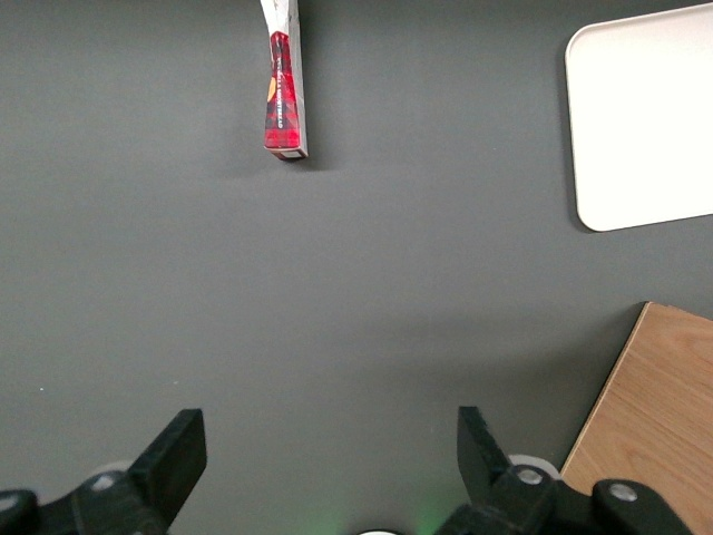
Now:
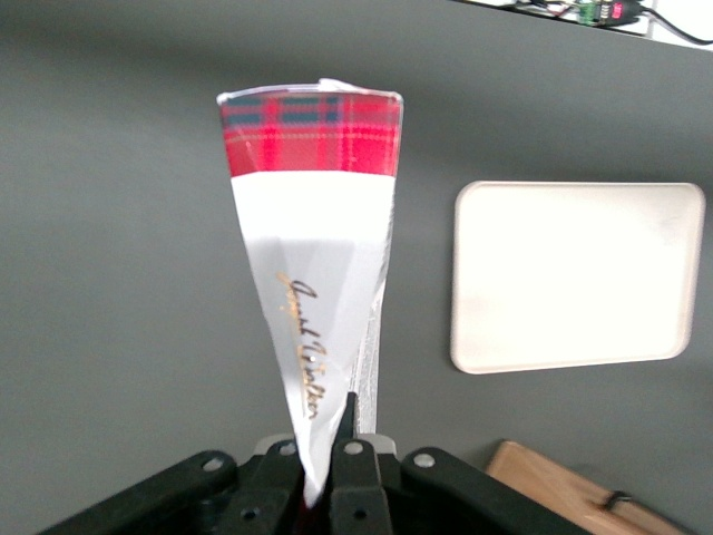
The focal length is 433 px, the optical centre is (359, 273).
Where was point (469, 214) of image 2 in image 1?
[576, 66]
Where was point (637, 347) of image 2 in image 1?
out of view
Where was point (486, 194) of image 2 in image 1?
[590, 41]
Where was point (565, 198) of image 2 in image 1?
[688, 28]
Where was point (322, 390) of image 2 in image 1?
moved
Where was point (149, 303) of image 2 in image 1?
[285, 194]
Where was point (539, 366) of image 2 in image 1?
[675, 218]
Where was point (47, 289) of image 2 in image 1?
[203, 192]
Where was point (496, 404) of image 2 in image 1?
[630, 263]
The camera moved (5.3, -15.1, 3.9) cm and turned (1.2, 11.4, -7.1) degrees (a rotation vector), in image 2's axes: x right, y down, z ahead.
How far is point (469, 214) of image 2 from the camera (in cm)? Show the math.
Match in image 1: (576, 66)
Lens distortion: small
Corrected for the turn = (576, 66) rotated by (-1.2, -11.4, 7.1) degrees = (496, 113)
Parallax in y = 113 − 214 = -101 px
Pixels from centre = 113 − 273 = -160 px
Depth = (focal length × move down − pixels from centre × move ahead) / parallax = (433 × (-15.1) − (-160) × 3.9) / (-101) = (-6538.3 − (-624)) / (-101) = -5914.3 / (-101) = 58.6 cm
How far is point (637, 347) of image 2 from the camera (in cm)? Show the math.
Match in image 1: out of view, so can't triangulate
Depth ≈ 64.9 cm
